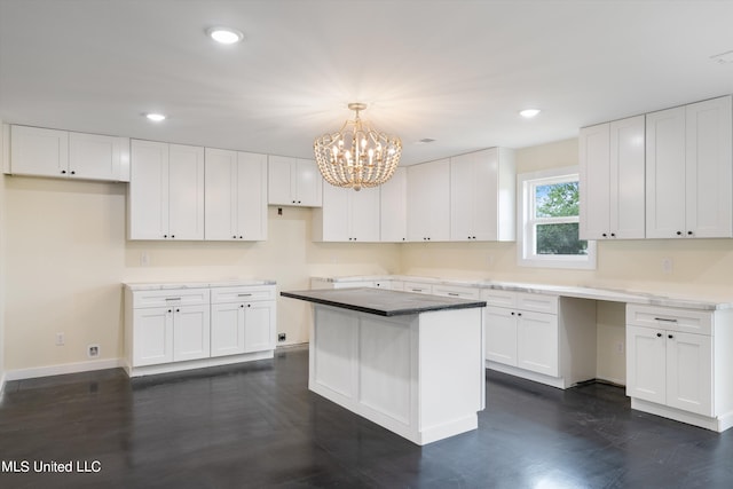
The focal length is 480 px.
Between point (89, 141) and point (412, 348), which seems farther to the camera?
point (89, 141)

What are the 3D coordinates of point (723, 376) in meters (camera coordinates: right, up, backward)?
(2.50, -0.92, -3.40)

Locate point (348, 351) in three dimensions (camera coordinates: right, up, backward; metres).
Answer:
(-0.14, -0.84, -3.84)

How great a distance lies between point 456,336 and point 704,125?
8.08 feet

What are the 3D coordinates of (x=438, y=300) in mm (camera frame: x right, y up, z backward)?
(510, -400, -3455)

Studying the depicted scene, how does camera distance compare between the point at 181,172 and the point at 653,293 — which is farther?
the point at 181,172

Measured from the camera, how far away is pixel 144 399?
4.09 m

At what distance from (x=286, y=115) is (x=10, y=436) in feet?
10.0

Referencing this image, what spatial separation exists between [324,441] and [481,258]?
3.41 m

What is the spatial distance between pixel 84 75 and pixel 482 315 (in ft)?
10.3

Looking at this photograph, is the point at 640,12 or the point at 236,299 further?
the point at 236,299

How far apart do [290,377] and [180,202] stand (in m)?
2.20

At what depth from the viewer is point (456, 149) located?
5500 mm

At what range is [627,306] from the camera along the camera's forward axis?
3.80 meters

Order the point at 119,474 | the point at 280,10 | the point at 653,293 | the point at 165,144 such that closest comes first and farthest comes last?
the point at 280,10 → the point at 119,474 → the point at 653,293 → the point at 165,144

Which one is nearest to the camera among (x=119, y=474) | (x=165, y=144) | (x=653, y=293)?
(x=119, y=474)

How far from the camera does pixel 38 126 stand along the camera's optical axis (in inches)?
174

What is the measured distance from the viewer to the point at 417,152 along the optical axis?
567cm

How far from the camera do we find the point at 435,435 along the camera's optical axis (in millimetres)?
3191

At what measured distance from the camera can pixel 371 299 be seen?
3580 millimetres

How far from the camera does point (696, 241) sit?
3945mm

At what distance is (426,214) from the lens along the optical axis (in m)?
6.31

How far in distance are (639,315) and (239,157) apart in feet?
14.1
